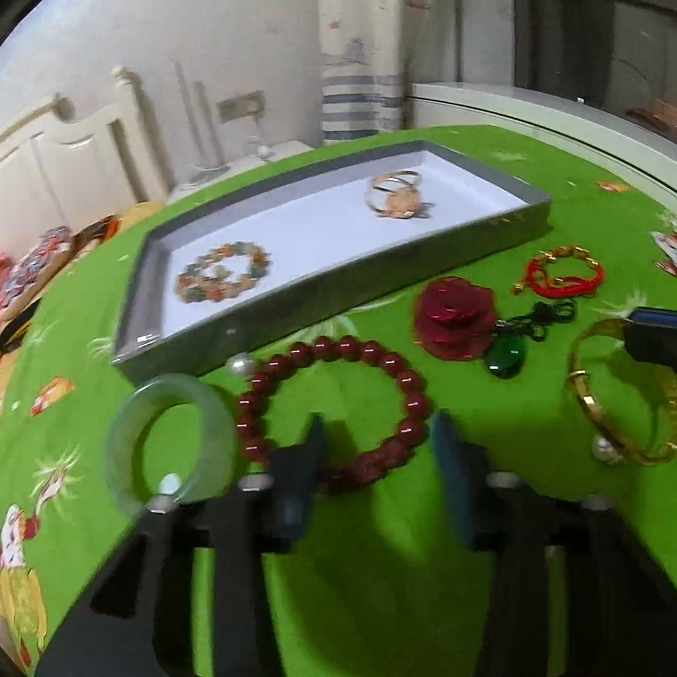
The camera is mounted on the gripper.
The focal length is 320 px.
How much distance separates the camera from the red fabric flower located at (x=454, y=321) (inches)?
5.6 in
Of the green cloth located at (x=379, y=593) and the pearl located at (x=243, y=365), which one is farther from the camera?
the pearl
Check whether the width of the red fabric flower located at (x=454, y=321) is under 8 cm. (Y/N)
Y
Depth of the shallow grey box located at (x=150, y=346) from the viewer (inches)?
5.0 in
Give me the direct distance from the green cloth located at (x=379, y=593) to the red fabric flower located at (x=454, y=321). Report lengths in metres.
0.118 m
